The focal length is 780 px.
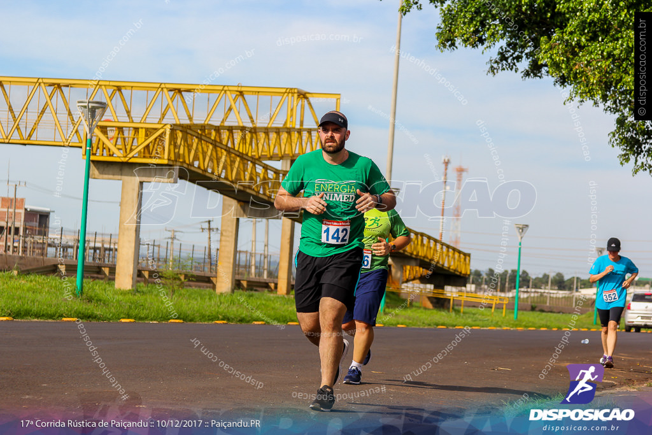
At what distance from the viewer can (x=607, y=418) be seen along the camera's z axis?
6.32 metres

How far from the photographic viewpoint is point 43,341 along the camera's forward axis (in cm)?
1023

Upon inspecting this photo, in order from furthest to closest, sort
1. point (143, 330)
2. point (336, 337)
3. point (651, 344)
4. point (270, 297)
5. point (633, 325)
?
point (633, 325) → point (270, 297) → point (651, 344) → point (143, 330) → point (336, 337)

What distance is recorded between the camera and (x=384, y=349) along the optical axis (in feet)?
41.7

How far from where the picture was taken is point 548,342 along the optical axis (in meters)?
18.1

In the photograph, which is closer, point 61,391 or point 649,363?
point 61,391

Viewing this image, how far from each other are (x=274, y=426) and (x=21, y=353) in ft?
14.9

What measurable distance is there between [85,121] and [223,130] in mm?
19024

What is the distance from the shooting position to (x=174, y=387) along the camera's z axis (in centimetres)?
697

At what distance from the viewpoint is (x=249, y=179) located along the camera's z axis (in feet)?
98.8

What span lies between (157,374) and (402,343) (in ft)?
23.4

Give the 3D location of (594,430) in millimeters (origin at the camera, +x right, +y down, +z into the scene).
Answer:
(1954, 1548, 5695)

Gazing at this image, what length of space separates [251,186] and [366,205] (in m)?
23.8

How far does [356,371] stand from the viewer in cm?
782

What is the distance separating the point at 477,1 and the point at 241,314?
8.99 m

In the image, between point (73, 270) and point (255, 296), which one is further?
point (73, 270)

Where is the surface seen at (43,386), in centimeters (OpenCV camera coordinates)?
(-236, 141, 654)

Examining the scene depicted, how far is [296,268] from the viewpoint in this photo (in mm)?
6387

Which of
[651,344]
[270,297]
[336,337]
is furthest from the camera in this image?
[270,297]

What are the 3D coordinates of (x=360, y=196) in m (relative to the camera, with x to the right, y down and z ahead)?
(0.26, -0.16, 6.06)

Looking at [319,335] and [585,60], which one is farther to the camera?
[585,60]

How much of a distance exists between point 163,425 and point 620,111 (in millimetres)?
11695

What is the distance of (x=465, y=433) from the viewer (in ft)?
17.8
